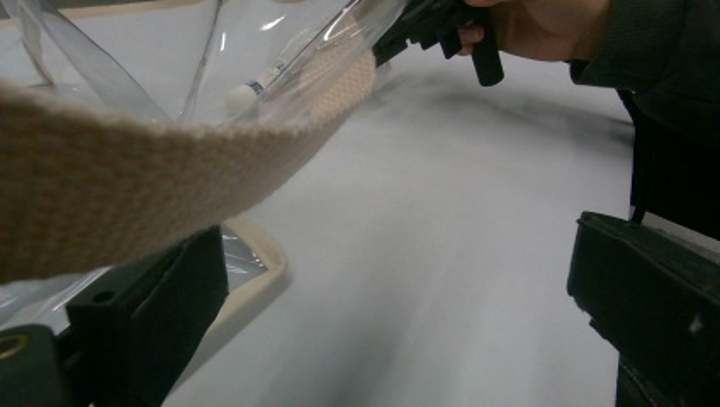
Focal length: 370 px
[request] Could you estimate how far point x=46, y=48 is from the camera?
[reply] Depth: 29.8 centimeters.
[request] camera distance: point x=652, y=36 less than point x=403, y=316? True or false?
[reply] false
[request] Depth comparison between point x=673, y=109 and point x=421, y=172: which is farther?
[reply] Point x=673, y=109, I'd say.
